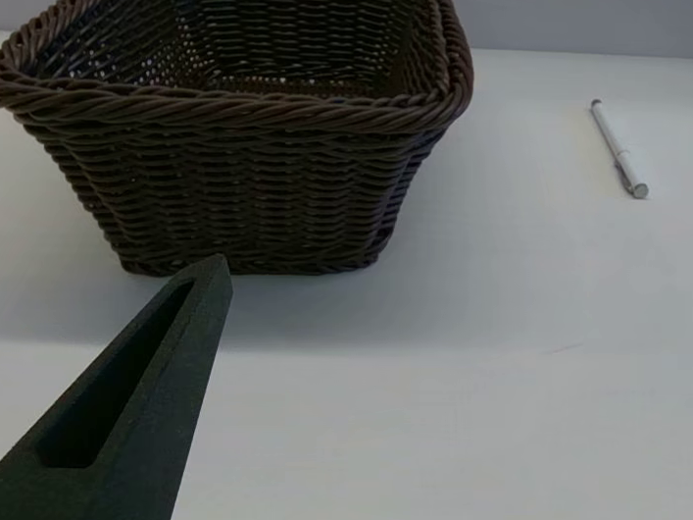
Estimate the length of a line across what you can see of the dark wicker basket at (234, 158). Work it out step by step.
Real size: about 17.5 cm
Edge pixels: (10, 110), (463, 110)
Apparent size = 463 - 10 = 453 px
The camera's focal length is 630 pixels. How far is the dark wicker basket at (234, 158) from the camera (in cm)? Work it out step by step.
Depth = focal length * real size / apparent size = 630 * 17.5 / 453 = 24.3 cm
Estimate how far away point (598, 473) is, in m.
0.24
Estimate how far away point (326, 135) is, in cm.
25.3
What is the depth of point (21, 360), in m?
0.28
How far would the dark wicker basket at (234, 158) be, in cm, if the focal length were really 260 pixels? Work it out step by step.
Depth = focal length * real size / apparent size = 260 * 17.5 / 453 = 10.0 cm
